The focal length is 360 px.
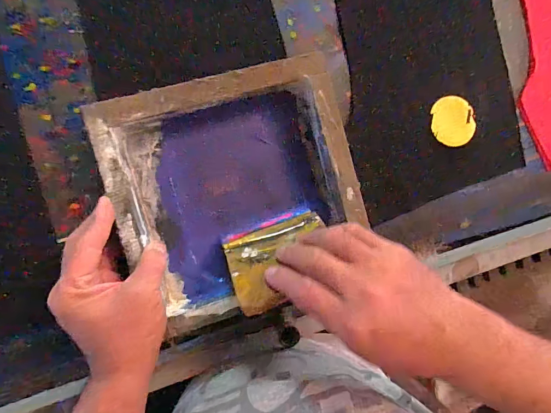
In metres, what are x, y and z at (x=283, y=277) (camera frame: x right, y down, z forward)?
(0.007, 0.060, 0.302)

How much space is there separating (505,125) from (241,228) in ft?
1.157

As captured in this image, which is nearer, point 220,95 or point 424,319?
point 424,319

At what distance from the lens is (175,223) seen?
39.2cm

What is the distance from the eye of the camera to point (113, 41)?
0.388 meters

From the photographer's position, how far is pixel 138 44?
393mm

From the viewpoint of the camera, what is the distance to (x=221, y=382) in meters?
0.360

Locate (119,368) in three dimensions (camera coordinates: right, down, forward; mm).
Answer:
(-131, 137, 303)

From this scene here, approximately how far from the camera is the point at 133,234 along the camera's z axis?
1.115 feet

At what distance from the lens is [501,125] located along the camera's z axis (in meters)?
0.447

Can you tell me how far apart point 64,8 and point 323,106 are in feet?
0.943

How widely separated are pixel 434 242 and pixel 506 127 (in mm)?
169

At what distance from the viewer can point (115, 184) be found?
0.334 meters

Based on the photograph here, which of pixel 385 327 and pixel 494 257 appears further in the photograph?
pixel 494 257

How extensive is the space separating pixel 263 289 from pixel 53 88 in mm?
298

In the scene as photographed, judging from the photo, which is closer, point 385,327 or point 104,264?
point 385,327

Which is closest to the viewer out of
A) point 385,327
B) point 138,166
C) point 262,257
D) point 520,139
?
point 385,327

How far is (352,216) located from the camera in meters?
0.372

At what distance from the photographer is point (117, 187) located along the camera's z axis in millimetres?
335

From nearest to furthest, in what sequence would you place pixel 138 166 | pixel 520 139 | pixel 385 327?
1. pixel 385 327
2. pixel 138 166
3. pixel 520 139

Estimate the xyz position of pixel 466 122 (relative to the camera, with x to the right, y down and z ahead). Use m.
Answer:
(0.235, -0.103, 0.441)

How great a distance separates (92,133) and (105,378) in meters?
0.215

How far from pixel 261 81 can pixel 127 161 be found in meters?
0.162
